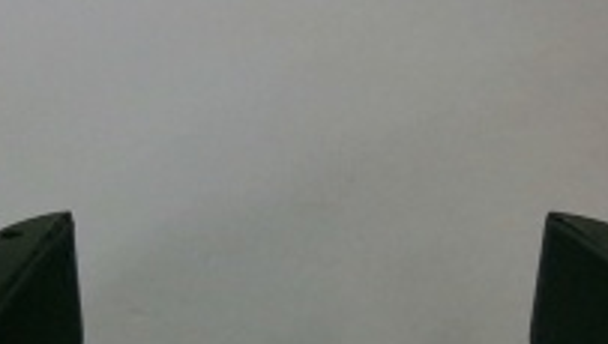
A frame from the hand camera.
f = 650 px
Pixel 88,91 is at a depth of 0.209 meters.
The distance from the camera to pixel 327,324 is 0.155 meters.
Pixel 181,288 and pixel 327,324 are 0.038 meters apart.
